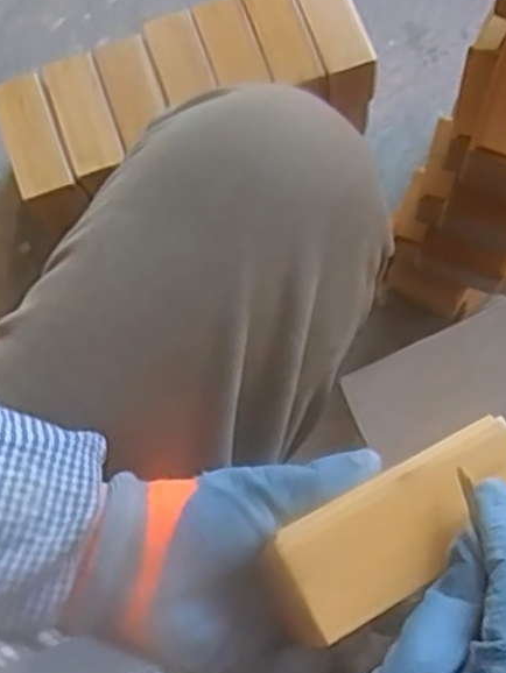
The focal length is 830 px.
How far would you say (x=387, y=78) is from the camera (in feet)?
3.077

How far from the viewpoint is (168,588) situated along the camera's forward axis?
0.387 m

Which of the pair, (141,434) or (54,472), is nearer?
(54,472)

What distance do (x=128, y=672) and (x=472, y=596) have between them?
0.495 feet

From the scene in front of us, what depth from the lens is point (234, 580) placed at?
39.1 cm

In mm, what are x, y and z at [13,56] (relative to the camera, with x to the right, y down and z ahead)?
(-275, -328, 988)

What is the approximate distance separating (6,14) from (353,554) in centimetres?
86.5

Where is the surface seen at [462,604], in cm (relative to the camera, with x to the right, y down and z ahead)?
(8.3, 10.6, 32.3)

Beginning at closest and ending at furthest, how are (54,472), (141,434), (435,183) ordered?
(54,472) → (141,434) → (435,183)

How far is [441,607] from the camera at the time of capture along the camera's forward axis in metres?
0.322

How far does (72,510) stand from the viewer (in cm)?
36.1

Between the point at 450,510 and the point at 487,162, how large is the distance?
9.02 inches

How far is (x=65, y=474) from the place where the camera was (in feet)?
1.207

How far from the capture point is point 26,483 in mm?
359

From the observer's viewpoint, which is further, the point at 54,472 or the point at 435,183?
the point at 435,183

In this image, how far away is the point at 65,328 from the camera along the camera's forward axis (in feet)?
1.393

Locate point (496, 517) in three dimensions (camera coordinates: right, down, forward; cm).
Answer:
(9.9, 7.4, 33.0)

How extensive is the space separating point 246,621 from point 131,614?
0.174 feet

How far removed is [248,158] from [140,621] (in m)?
0.222

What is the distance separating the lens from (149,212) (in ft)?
1.352

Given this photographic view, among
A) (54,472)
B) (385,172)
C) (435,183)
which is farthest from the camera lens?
(385,172)

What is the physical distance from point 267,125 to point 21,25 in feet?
2.287
